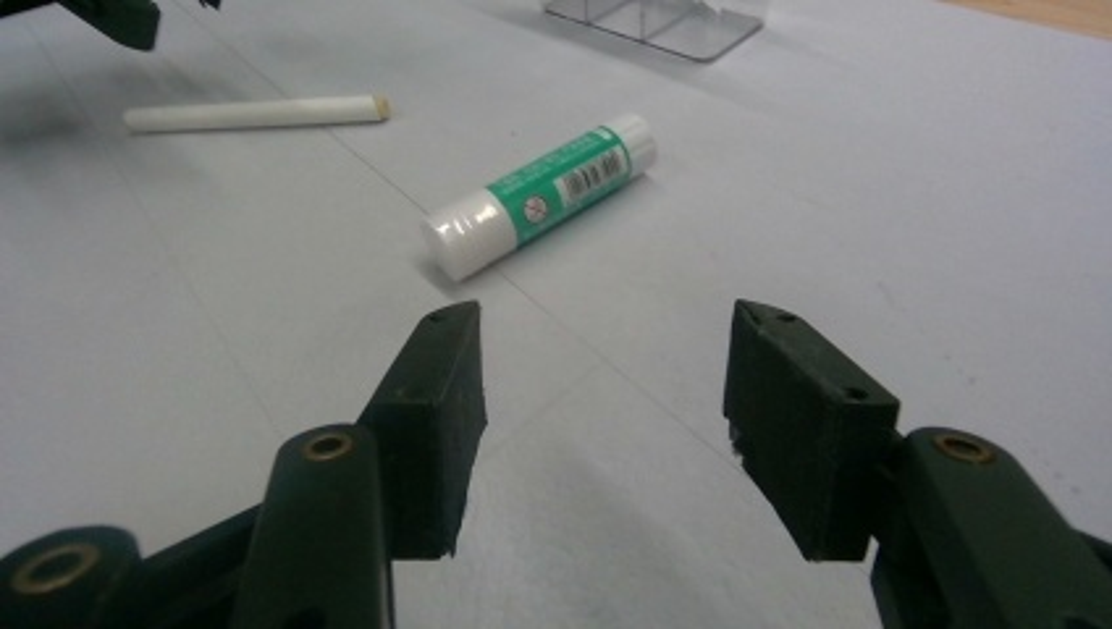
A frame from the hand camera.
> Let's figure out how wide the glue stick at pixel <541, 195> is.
0.024 m wide.
